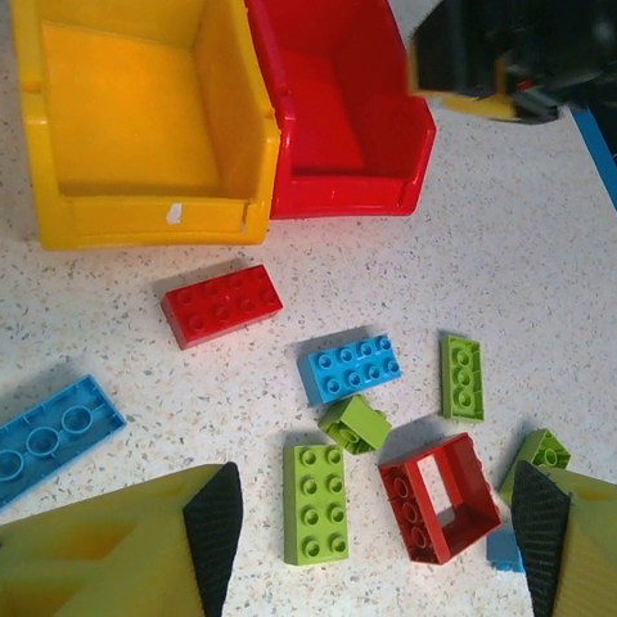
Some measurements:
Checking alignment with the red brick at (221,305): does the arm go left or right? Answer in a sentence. To bring the tool in line with the red brick at (221,305), nudge it left.
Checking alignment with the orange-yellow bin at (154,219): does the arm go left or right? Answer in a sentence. To bring the tool in line with the orange-yellow bin, nudge it left.
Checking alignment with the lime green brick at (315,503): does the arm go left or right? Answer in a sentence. To bring the tool in line with the lime green brick at (315,503), nudge it left.
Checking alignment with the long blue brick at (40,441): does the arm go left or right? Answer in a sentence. To bring the tool in line with the long blue brick at (40,441), nudge it left.
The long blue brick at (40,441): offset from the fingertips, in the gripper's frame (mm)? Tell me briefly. Move 154 millimeters left, 84 millimeters down and 103 millimeters forward.
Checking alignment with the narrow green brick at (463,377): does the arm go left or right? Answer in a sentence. To bring the tool in line with the narrow green brick at (463,377), nudge it right.
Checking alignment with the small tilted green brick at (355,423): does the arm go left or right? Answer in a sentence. To bring the tool in line with the small tilted green brick at (355,423), nudge it left.
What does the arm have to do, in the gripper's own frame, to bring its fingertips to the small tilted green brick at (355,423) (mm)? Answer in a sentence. The gripper should go 14 millimeters left, 125 millimeters down and 168 millimeters forward.
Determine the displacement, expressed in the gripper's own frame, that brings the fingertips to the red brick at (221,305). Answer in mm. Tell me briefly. Move 93 millimeters left, 59 millimeters down and 193 millimeters forward.
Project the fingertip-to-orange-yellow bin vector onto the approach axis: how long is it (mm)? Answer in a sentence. Along the gripper's pointing direction, the orange-yellow bin lies ahead of the fingertips by 194 millimeters.
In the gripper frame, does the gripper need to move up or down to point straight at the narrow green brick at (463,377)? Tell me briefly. Move down.
